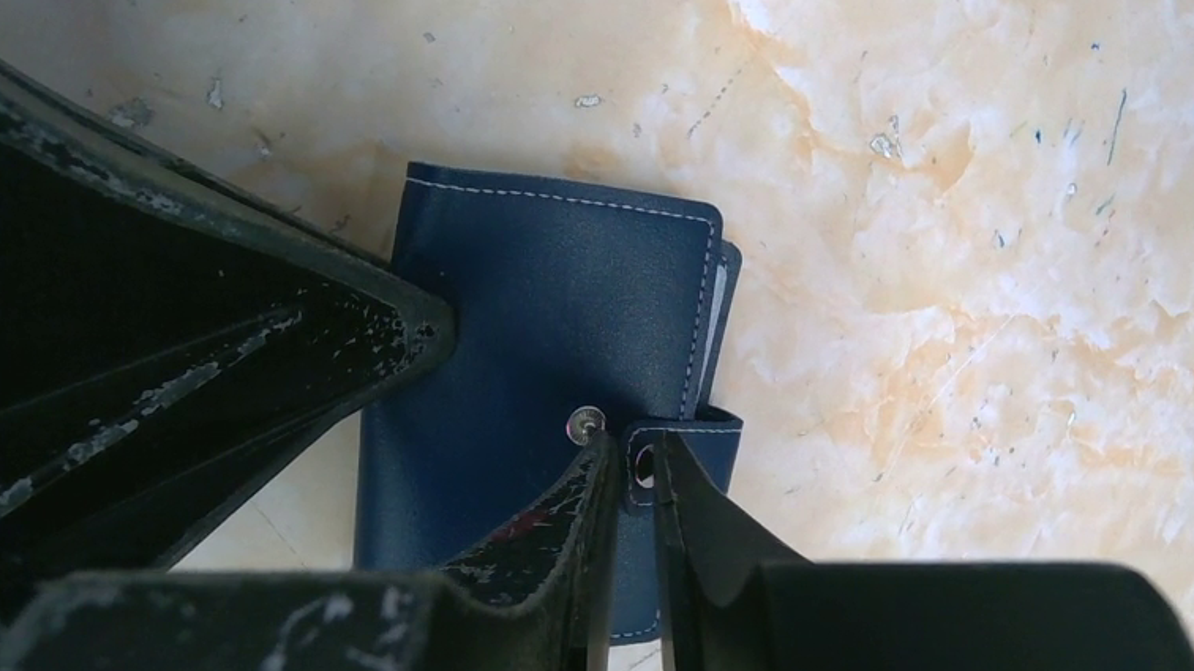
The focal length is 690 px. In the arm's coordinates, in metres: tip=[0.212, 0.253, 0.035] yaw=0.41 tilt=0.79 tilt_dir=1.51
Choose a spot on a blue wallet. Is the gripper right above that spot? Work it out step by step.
Blue wallet: pixel (583, 272)
Going straight down, the gripper lands at: (632, 438)
Error right in the image ≈ -0.011 m
Error up in the image ≈ 0.037 m
Image right, in the arm's axes = (cos(yaw), sin(yaw)) = (cos(0.41), sin(0.41)) = (0.917, 0.399)
Image up, in the arm's axes = (-sin(yaw), cos(yaw)) = (-0.399, 0.917)
Move = error right × image right + error up × image up = -0.011 × (0.917, 0.399) + 0.037 × (-0.399, 0.917) = (-0.025, 0.030) m
New position = tip + move = (0.212, 0.253) + (-0.025, 0.030) = (0.187, 0.283) m
Length of the move = √((-0.025)² + 0.030²) = 0.039 m
Lined up (within 0.02 m)? 0.039 ≥ 0.02, so no
